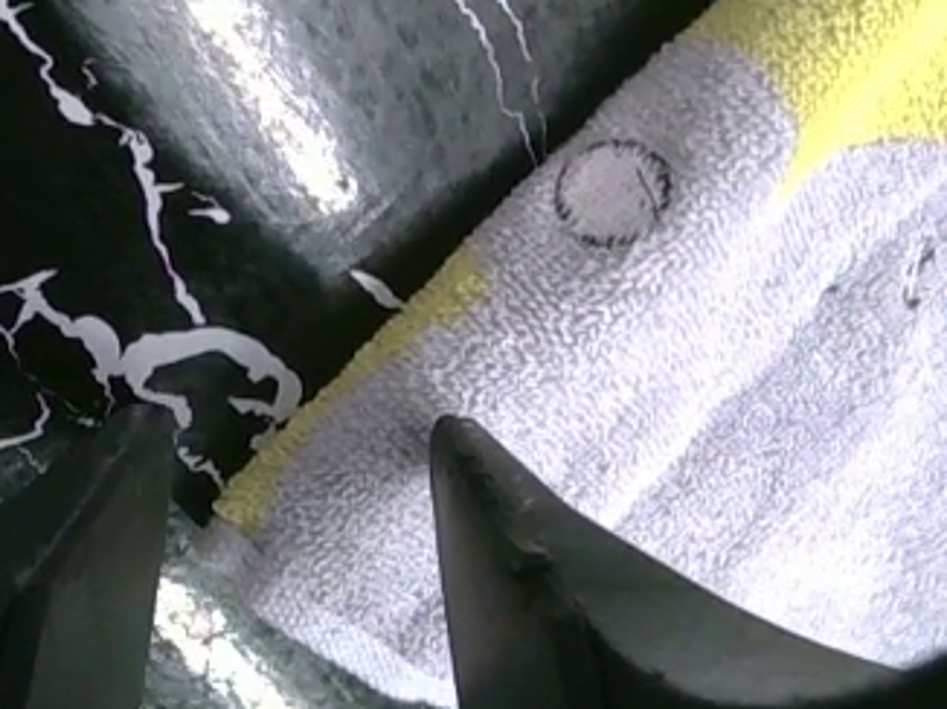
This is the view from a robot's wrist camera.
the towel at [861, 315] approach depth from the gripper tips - 1.5 inches.
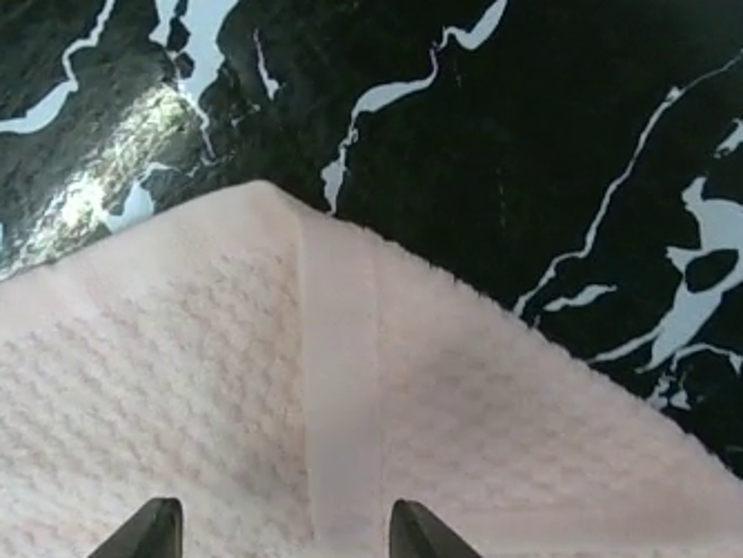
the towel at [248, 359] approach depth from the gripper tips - 1.3 inches.
